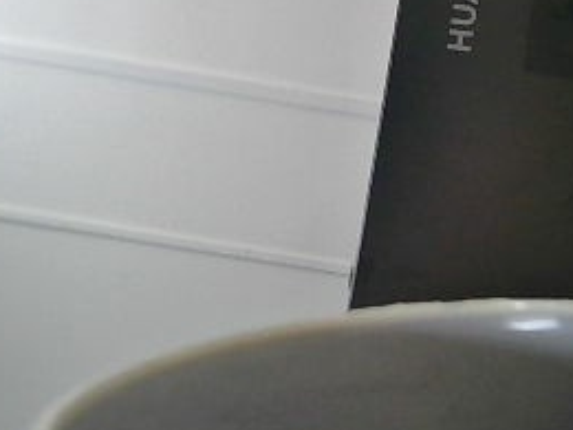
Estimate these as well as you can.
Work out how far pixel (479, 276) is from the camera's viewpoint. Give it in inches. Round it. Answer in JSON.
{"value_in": 28}
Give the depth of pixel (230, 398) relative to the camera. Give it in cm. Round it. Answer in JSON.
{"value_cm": 15}
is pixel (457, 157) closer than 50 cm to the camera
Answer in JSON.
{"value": false}
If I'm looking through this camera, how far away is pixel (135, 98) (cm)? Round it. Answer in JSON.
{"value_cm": 256}
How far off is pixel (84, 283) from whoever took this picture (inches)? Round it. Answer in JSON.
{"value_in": 106}
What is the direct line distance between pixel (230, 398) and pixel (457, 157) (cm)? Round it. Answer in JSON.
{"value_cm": 60}
